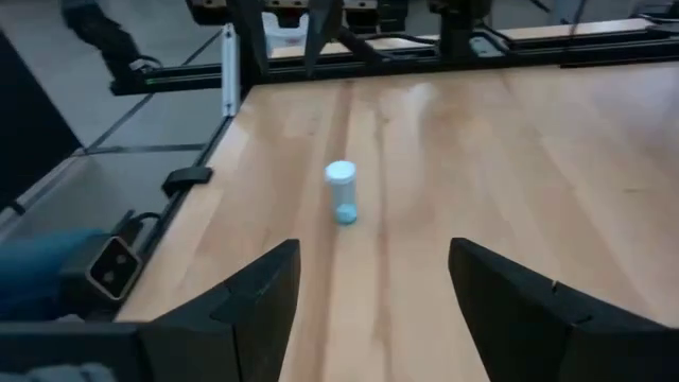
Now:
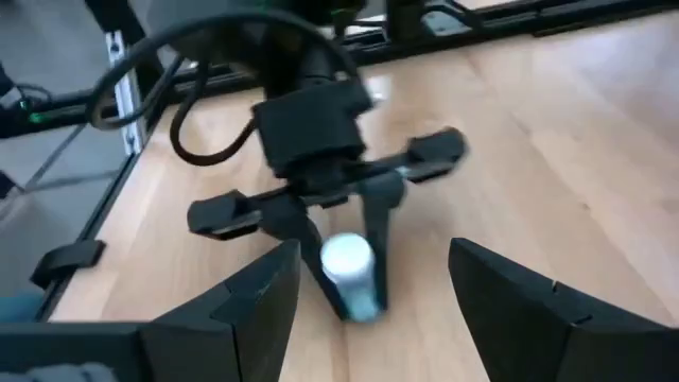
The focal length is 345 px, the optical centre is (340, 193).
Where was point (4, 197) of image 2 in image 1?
[69, 156]
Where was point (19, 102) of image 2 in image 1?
[141, 68]
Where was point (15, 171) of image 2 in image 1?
[84, 132]
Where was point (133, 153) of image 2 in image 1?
[228, 115]
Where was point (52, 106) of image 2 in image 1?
[163, 74]
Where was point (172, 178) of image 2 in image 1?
[260, 136]
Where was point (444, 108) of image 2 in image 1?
[476, 112]
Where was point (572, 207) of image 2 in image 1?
[561, 187]
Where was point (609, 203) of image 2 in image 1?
[589, 188]
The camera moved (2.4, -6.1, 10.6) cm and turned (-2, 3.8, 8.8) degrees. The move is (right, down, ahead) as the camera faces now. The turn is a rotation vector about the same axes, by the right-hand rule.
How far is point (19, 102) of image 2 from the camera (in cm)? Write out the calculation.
In image 1: (141, 68)
Lens distortion: small
Corrected for the turn = (141, 68) rotated by (2, -3.8, -8.8) degrees = (88, 84)
Disparity in x = 88 - 19 = 69 px
Pixels from centre = 88 - 340 = -252 px
Depth = (focal length * move right - pixels from centre * move ahead) / disparity = (345 * 2.4 - (-252) * 10.6) / 69 = (828 - (-2671.2)) / 69 = 3499.2 / 69 = 50.7 cm
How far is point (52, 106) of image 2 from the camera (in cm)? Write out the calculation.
In image 1: (163, 74)
Lens distortion: small
Corrected for the turn = (163, 74) rotated by (2, -3.8, -8.8) degrees = (113, 87)
Disparity in x = 113 - 52 = 61 px
Pixels from centre = 113 - 340 = -227 px
Depth = (focal length * move right - pixels from centre * move ahead) / disparity = (345 * 2.4 - (-227) * 10.6) / 61 = (828 - (-2406.2)) / 61 = 3234.2 / 61 = 53.0 cm
